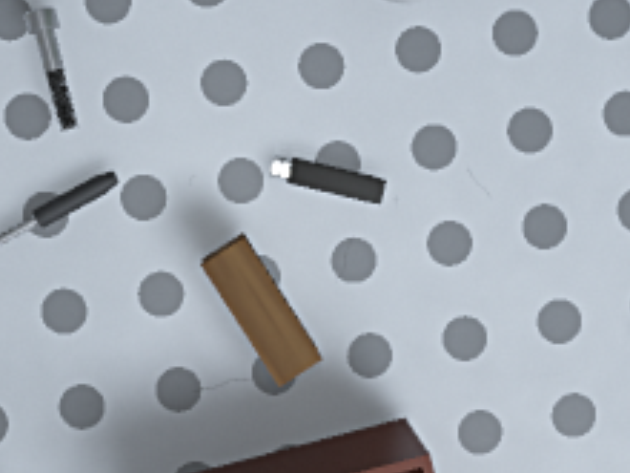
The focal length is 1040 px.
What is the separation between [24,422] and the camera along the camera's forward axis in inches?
16.36

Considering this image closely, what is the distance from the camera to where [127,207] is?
0.412 meters

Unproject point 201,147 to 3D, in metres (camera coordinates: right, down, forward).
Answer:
(-0.045, -0.035, 0.413)

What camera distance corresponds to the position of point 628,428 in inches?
17.16

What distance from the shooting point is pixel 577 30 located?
42.1 centimetres

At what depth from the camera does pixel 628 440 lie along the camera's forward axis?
1.431ft

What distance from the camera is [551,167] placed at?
1.394 ft

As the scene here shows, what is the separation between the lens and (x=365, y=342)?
0.424 m

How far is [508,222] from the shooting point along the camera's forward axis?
425 mm
